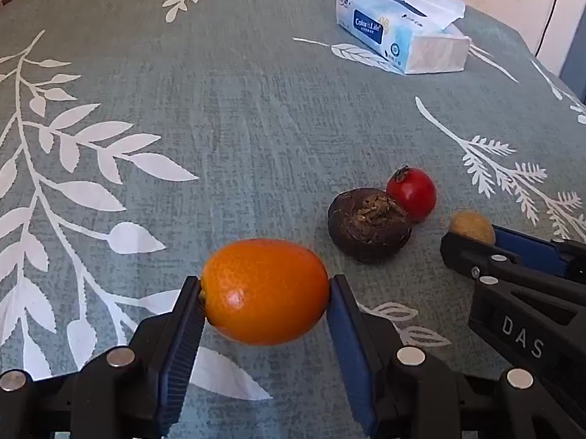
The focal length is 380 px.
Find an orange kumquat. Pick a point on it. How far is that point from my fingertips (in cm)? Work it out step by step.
Where the fingertips would meet: pixel (264, 287), depth ≈ 13.1 cm
Orange kumquat: pixel (264, 291), depth ≈ 10.3 cm
Forward = object depth - fingertip depth = 10.3 - 13.1 = -2.8 cm
Right of the fingertips ≈ 0.0 cm
Down from the fingertips ≈ -0.6 cm
Total distance = sqrt(forward^2 + right^2 + down^2) = sqrt((-2.8)^2 + 0.0^2 + (-0.6)^2) = 2.9 cm
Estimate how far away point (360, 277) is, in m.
0.17
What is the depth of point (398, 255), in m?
0.18
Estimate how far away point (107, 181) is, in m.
0.20
